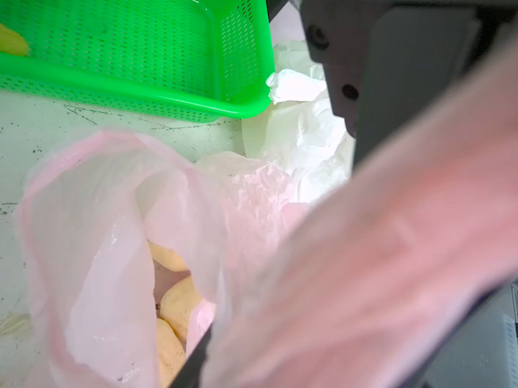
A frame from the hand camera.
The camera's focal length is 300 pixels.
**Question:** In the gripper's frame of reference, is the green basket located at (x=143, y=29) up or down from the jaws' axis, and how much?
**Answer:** Shift 51 mm up.

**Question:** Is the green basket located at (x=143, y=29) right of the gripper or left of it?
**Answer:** I'm going with left.

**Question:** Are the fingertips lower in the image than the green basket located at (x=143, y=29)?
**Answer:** Yes.

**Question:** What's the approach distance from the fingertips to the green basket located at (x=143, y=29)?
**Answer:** About 365 mm.

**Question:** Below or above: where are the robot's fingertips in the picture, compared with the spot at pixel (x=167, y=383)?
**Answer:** The robot's fingertips appear above the spot at pixel (x=167, y=383) in the picture.

